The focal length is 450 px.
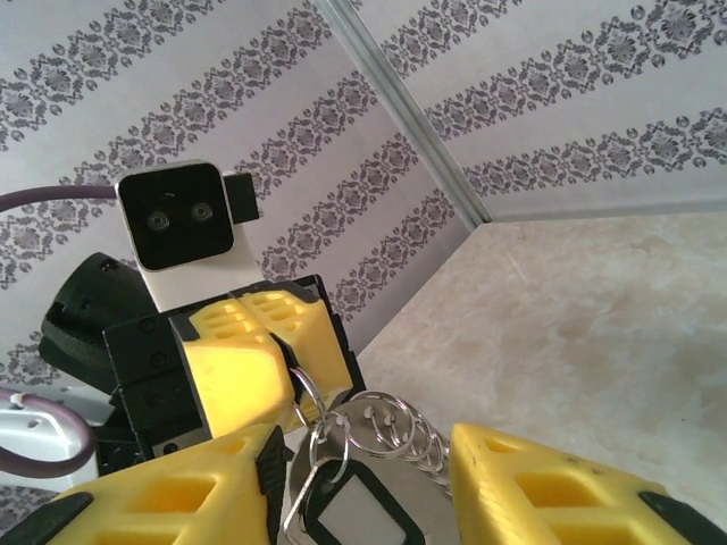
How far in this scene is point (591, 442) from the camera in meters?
0.390

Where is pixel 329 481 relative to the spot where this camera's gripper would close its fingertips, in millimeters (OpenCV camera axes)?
(-10, 19, 24)

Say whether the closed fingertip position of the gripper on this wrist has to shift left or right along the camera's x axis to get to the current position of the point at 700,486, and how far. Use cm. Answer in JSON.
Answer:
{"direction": "right", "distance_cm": 23.8}

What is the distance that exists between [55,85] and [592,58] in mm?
708

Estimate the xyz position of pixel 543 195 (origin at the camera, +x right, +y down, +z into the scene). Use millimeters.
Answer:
(304, -138, 752)

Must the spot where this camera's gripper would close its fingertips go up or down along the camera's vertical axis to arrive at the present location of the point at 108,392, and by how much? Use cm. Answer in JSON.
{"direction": "down", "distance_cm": 3.4}

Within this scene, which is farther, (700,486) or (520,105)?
(520,105)

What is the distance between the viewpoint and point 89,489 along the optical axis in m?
0.065

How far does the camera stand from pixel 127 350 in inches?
7.03

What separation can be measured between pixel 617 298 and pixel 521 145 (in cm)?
31.4

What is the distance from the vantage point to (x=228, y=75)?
2.330 ft

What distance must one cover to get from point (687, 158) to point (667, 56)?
12.8 centimetres

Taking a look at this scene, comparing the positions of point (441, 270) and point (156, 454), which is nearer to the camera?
point (156, 454)

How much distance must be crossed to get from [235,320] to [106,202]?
0.612m

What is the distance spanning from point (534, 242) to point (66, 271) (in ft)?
2.301

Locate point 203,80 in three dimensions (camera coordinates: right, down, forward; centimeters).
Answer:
(-25.1, -30.9, 69.5)

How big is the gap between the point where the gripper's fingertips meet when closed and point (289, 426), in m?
0.055

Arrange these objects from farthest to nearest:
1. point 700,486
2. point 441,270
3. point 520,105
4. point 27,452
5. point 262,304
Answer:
point 441,270 > point 520,105 > point 700,486 > point 27,452 > point 262,304

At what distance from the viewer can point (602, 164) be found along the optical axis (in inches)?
24.44

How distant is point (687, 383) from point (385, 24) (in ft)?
2.175

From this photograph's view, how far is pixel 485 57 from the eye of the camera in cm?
63.8

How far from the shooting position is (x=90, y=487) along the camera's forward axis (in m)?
0.066

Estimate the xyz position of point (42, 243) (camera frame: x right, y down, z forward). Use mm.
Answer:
(-453, -48, 624)

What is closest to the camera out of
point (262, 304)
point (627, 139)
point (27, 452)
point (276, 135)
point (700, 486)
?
point (262, 304)

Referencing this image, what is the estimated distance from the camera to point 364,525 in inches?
4.77

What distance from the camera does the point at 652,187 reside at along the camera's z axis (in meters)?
0.589

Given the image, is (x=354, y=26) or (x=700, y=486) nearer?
(x=700, y=486)
